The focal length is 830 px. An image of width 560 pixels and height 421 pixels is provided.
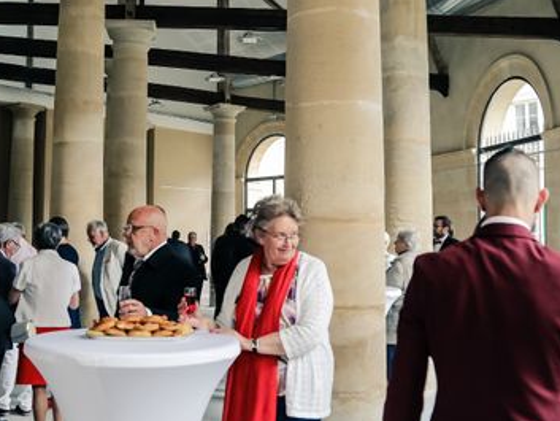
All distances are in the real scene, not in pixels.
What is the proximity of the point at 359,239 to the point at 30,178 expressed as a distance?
16.5m

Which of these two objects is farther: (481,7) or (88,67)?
(481,7)

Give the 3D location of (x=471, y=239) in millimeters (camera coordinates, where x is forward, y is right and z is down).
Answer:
(2272, 515, 75)

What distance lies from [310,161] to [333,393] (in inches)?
49.6

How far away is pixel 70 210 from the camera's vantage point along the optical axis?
9608 millimetres

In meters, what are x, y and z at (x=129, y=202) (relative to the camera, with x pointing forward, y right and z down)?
(11.98, -2.20, -0.12)

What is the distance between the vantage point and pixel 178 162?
2380 centimetres

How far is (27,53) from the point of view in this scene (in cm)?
1401

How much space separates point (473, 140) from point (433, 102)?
185 centimetres

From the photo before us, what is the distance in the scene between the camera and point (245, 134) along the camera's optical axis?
78.6 ft

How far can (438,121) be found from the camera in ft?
58.2

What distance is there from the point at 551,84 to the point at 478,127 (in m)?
2.60

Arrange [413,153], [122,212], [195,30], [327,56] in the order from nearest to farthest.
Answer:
[327,56] < [413,153] < [122,212] < [195,30]

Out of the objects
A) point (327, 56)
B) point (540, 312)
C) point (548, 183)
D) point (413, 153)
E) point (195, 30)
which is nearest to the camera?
point (540, 312)

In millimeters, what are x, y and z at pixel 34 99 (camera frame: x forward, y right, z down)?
(19383, -5868, -2646)

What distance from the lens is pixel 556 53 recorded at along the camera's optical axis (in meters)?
13.6

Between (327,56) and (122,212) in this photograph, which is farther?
(122,212)

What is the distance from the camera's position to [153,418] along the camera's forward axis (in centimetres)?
313

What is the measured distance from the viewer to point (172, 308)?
410cm

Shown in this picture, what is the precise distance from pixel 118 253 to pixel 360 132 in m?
2.29

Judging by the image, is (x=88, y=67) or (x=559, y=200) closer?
(x=88, y=67)

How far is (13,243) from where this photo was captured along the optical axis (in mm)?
6518

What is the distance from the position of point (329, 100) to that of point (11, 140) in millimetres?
16683
